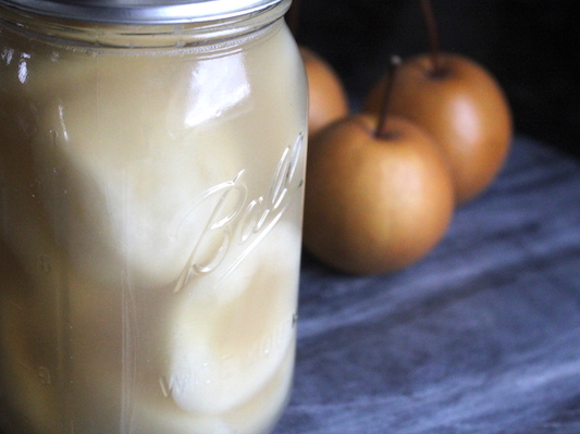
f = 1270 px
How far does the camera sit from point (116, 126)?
15.3 inches
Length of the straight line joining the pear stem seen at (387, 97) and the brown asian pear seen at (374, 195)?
1.7 inches
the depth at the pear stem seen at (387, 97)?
21.0 inches
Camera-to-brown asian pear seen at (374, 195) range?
20.6 inches
